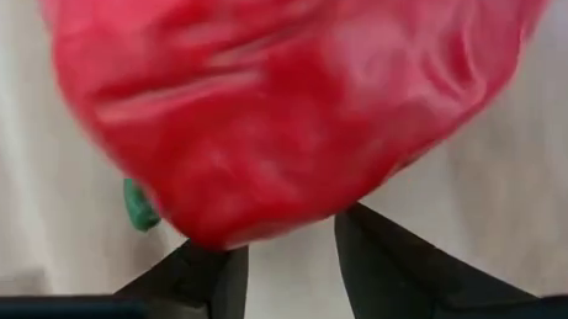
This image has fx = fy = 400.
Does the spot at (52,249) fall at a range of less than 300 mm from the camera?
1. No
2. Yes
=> 2. Yes
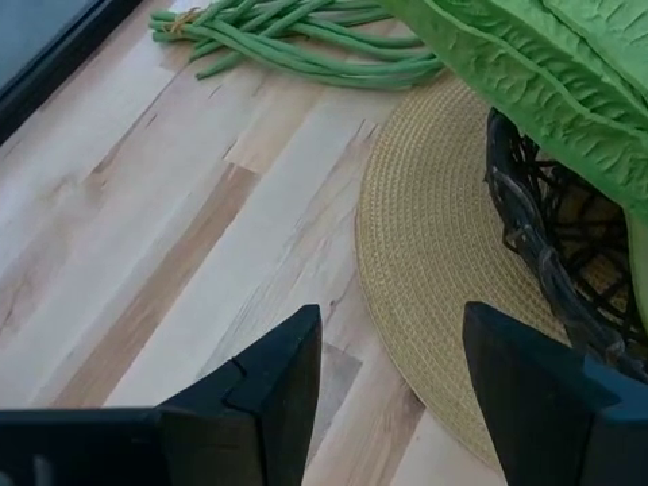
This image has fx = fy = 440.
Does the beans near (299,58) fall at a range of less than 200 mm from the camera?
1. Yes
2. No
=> 2. No
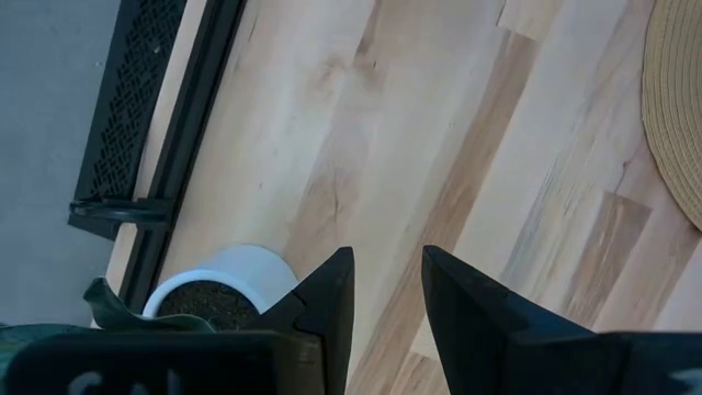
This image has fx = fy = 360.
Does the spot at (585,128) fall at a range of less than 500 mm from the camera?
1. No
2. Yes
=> 2. Yes
